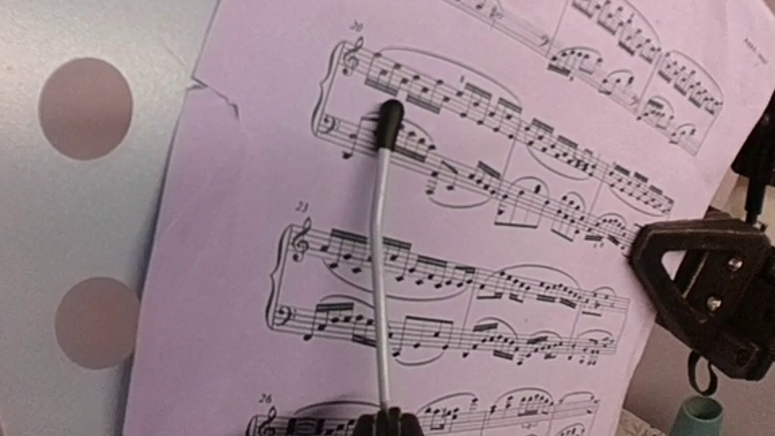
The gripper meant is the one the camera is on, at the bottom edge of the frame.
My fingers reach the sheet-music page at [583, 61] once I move 6.1 cm right, 7.0 cm up and 7.4 cm forward.
